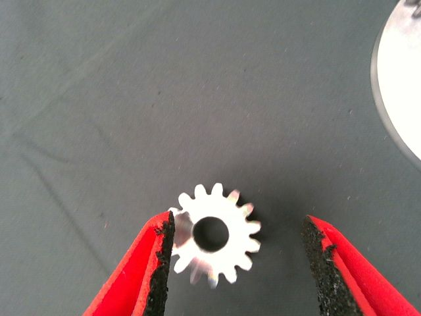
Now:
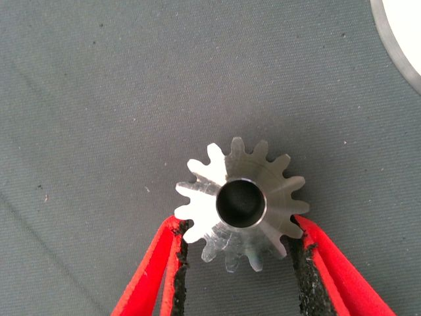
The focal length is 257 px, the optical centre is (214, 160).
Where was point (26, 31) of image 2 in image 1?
[102, 94]
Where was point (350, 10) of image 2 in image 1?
[355, 92]
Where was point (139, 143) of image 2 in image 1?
[182, 187]
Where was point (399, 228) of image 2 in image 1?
[393, 274]
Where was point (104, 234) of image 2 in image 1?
hidden
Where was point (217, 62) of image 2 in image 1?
[247, 127]
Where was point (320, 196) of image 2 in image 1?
hidden
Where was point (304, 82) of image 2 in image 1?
[316, 147]
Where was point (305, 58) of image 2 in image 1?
[318, 128]
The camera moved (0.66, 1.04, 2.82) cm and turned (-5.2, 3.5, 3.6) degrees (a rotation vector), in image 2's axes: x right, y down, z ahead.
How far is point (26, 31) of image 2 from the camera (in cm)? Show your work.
Match in image 1: (102, 94)
Lens distortion: small
With the camera's turn undone = (102, 94) rotated by (5.2, -3.5, -3.6) degrees = (74, 74)
Shift in x = 74 − 26 = 48 px
Pixels from centre = 74 − 214 = -140 px
Depth = (focal length × move right − pixels from centre × move ahead) ÷ shift = (257 × 0.66 − (-140) × 2.82) ÷ 48 = (169.62 − (-394.8)) ÷ 48 = 564.42 ÷ 48 = 11.8 cm
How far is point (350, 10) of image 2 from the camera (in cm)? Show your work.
Match in image 1: (355, 92)
Lens distortion: small
With the camera's turn undone = (355, 92) rotated by (5.2, -3.5, -3.6) degrees = (334, 61)
Shift in y = 61 − 10 = 51 px
Pixels from centre = 61 − 160 = -99 px
Depth = (focal length × move down − pixels from centre × move ahead) ÷ shift = (257 × 1.04 − (-99) × 2.82) ÷ 51 = (267.28 − (-279.18)) ÷ 51 = 546.46 ÷ 51 = 10.7 cm
